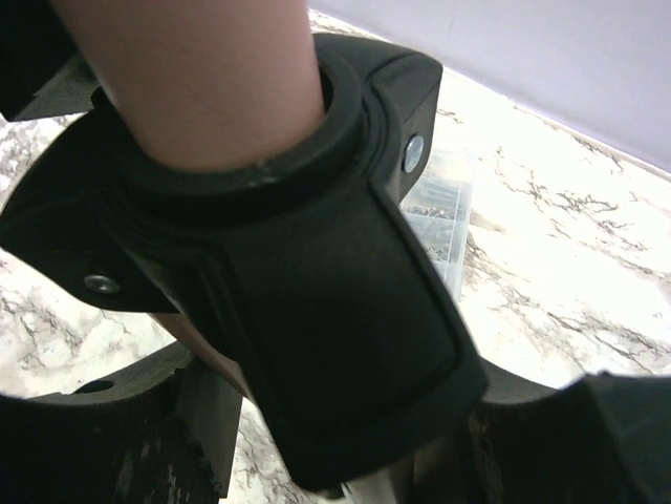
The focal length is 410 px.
**Depth-wise, the surface at (495, 152) or the surface at (115, 43): which comes first?**
surface at (115, 43)

**In this image, which is closer: the surface at (602, 310) or the surface at (160, 363)?**
surface at (160, 363)

**How much distance separates the camera from the surface at (271, 446)? I need it in centimeters. Roughly is fine. Digits only.**
33

**Give me the range from the camera to the surface at (66, 257). I need it in centimeters. Roughly is fine. Digits only.**
7

**If you measured straight from the surface at (602, 310) to the surface at (271, 446) with a ruler, what would you get? I need it in centimeters. Roughly is fine. Digits only.**
32

